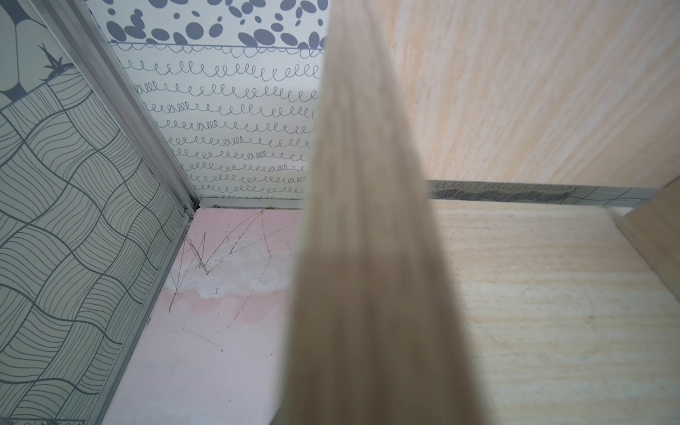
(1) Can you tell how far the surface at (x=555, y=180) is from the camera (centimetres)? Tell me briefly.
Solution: Roughly 13.0 cm.
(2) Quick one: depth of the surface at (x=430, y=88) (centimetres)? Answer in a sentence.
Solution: The camera is 9.8 cm from the surface at (x=430, y=88).
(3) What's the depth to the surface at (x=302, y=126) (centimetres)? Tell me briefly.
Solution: Roughly 38.5 cm from the viewpoint.
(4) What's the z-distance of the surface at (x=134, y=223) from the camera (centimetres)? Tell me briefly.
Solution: 38.8 cm, roughly.
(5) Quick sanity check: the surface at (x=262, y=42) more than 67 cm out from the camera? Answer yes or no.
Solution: no
